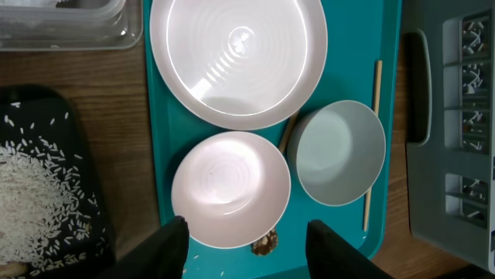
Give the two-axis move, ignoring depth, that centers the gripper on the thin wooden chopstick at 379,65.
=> Shift 17.1 centimetres to the right and 1.6 centimetres up.
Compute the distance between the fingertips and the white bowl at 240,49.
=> Something like 21.8 centimetres.
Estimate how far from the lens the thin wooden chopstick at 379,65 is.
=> About 32.7 centimetres from the camera.
